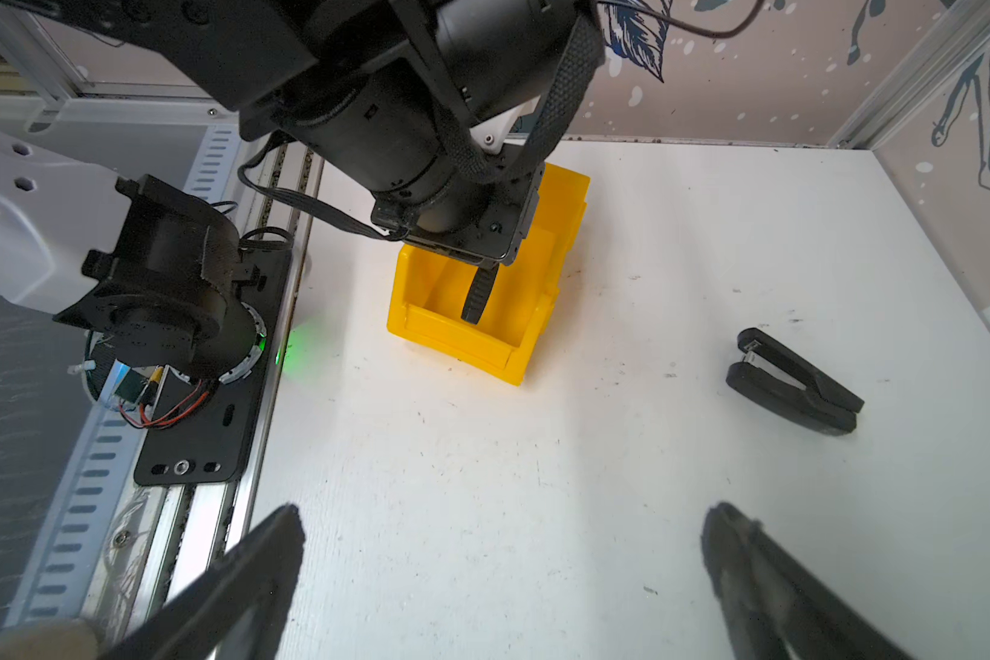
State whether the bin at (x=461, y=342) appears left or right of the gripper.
Looks like left.
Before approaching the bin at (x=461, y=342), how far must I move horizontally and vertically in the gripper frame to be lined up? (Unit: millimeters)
It's 32mm left and 96mm down in the gripper's frame.
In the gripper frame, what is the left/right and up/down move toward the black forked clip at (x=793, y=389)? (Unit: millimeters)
You'd move 248mm right and 139mm down.
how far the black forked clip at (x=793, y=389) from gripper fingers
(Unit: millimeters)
approx 353mm
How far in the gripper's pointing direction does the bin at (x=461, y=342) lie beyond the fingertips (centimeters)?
Close to 21.5cm.
